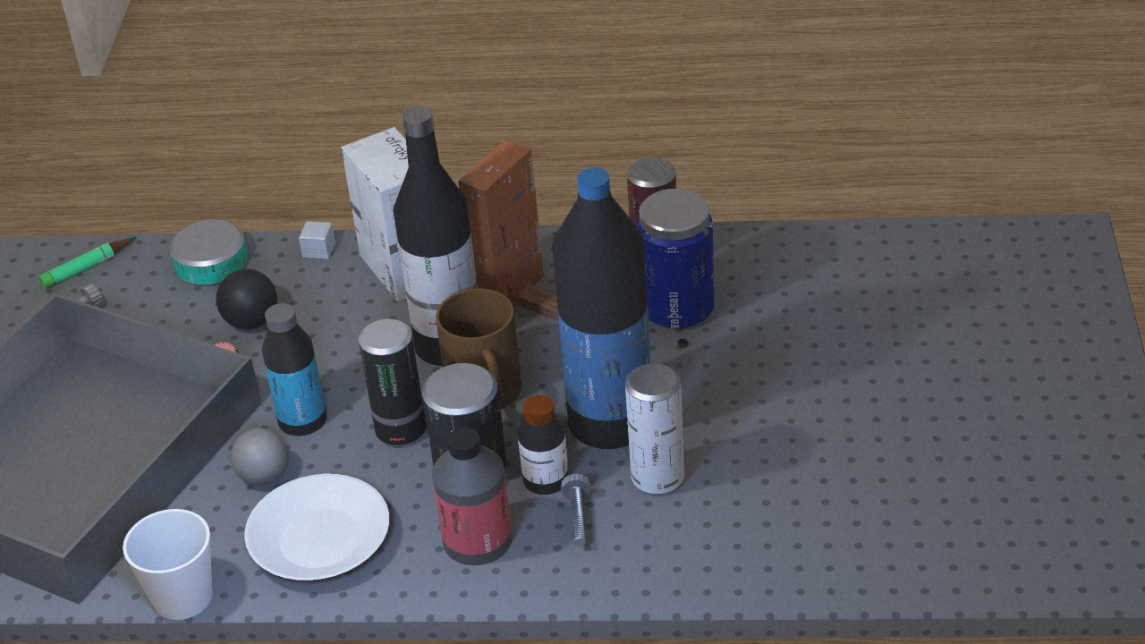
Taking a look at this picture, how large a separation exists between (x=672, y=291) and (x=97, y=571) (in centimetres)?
65.5

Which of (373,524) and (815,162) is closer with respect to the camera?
(373,524)

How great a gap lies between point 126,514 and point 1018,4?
245.2 centimetres

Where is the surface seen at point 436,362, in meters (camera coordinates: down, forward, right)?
(0.044, 2.109, -0.145)

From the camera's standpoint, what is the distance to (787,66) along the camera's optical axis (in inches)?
146.43

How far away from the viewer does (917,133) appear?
353.1 cm

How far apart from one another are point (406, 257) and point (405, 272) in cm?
2.5

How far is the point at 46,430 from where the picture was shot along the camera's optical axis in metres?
2.070

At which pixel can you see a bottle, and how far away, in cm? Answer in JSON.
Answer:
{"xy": [599, 310], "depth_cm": 187.8}

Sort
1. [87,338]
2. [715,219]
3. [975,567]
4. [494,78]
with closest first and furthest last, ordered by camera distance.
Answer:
[975,567] < [87,338] < [715,219] < [494,78]

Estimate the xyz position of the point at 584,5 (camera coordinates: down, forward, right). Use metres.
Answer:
(-0.631, 3.929, 0.024)

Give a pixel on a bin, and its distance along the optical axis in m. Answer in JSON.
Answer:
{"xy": [103, 435], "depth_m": 2.059}

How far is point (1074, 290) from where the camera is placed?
2138mm

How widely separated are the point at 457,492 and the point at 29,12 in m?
2.564

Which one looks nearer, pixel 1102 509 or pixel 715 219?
pixel 1102 509

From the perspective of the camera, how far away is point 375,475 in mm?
1992

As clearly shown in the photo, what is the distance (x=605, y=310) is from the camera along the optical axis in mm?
1878

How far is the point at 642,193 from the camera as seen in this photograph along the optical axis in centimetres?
211.9

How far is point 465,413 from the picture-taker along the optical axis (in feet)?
6.224
